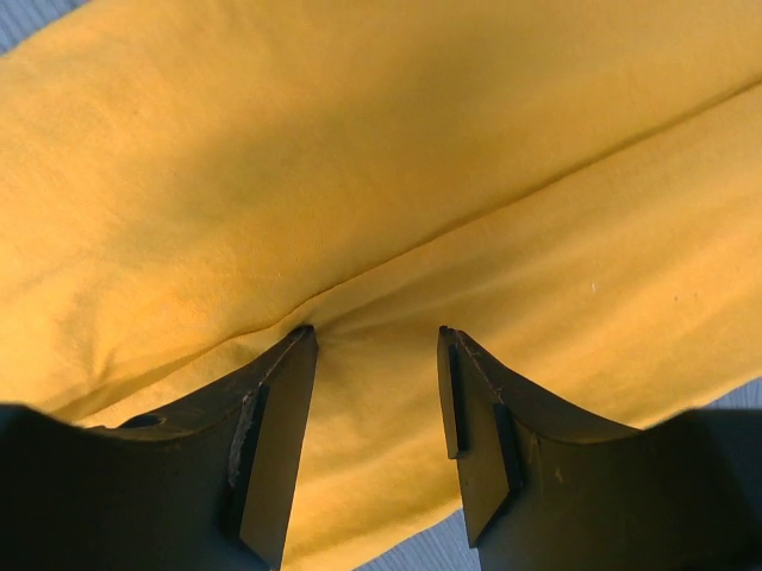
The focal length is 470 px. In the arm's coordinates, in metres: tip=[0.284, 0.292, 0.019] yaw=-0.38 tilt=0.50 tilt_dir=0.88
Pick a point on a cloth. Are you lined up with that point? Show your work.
Cloth: at (528, 175)
Spot straight below the gripper: (372, 334)
Gap right in the picture ≈ 0.047 m
Gap up in the picture ≈ 0.051 m
Picture right, in the arm's axes = (cos(yaw), sin(yaw)) = (cos(-0.38), sin(-0.38)) = (0.929, -0.371)
Picture up, in the arm's axes = (-sin(yaw), cos(yaw)) = (0.371, 0.929)
Move = gap right * picture right + gap up * picture up = 0.047 * (0.929, -0.371) + 0.051 * (0.371, 0.929) = (0.063, 0.030) m
New position = tip + move = (0.284, 0.292) + (0.063, 0.030) = (0.347, 0.322) m
Distance to move = sqrt(0.063^2 + 0.030^2) = 0.070 m
Lined up (within 0.02 m)? 0.070 >= 0.02, so no
